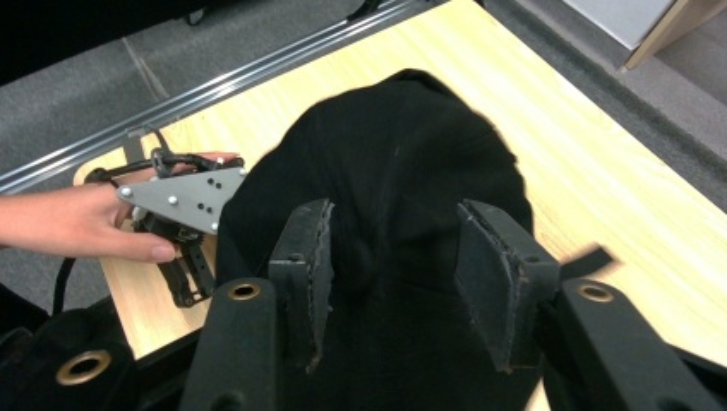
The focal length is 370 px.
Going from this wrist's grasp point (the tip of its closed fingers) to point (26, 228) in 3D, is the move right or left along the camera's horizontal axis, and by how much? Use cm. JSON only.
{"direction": "left", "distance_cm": 26.8}

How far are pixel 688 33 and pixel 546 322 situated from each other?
6.328 feet

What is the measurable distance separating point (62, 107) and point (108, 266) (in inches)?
48.46

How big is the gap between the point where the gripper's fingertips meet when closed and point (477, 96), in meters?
0.42

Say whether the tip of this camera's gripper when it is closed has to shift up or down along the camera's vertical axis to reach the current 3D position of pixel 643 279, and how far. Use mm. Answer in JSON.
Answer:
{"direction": "down", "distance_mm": 67}

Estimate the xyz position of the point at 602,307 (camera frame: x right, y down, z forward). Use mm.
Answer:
(42, 18, 64)

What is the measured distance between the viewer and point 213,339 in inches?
2.30

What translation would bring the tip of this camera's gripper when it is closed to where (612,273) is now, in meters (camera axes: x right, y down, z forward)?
(0.249, 0.060, 0.267)

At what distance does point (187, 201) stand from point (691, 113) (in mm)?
1598

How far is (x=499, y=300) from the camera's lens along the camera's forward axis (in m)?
0.08

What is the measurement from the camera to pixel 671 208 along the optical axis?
16.28 inches

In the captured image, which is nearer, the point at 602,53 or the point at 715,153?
the point at 715,153

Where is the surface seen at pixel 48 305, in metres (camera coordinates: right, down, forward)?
(-0.833, 0.264, 0.982)

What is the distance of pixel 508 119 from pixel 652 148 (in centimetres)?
103.8

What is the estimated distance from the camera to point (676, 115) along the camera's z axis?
1236mm

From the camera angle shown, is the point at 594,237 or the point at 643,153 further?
the point at 643,153

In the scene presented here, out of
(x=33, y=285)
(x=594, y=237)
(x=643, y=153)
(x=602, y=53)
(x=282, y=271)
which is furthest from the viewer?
(x=602, y=53)

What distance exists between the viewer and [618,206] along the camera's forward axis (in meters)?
0.41

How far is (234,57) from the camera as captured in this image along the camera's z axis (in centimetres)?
137.2

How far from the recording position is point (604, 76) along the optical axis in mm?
1314

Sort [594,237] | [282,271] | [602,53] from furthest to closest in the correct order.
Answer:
[602,53]
[594,237]
[282,271]

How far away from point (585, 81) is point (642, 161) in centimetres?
105.3

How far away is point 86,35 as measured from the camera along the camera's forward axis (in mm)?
1192

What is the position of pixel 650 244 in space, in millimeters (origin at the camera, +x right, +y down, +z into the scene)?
(308, 40, 394)

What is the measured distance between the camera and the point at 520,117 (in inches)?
18.44

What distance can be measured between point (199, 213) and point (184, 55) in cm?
135.5

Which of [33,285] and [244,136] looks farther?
[33,285]
